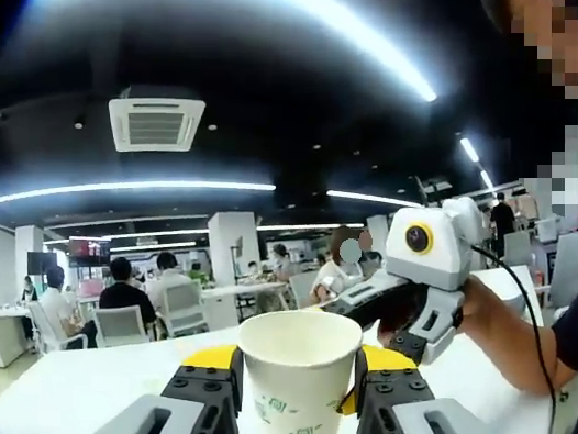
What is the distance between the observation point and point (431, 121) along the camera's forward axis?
8.621 feet

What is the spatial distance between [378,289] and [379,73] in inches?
94.39

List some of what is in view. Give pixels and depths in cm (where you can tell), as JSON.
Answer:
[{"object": "white table", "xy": [54, 390]}, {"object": "held cup", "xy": [299, 390], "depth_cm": 8.2}]

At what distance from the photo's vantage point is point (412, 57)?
160.6 centimetres

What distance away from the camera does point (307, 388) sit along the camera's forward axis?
8.1cm

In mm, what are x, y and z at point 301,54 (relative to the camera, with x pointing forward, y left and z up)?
(1645, -83, 1406)

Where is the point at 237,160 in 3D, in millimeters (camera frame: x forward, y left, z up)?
(3378, 766, 847)

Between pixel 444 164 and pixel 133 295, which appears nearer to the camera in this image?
pixel 133 295

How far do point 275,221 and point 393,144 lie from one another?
3171 millimetres

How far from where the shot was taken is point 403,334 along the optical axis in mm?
131

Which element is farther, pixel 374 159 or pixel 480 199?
pixel 480 199

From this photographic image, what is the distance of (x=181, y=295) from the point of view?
6.893 feet

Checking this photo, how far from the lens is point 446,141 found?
310.0cm

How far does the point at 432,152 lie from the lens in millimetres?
3480

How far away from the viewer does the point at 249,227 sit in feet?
17.837

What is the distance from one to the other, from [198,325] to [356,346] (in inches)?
100.04

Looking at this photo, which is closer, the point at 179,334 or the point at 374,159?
the point at 179,334

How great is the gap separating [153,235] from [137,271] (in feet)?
3.288
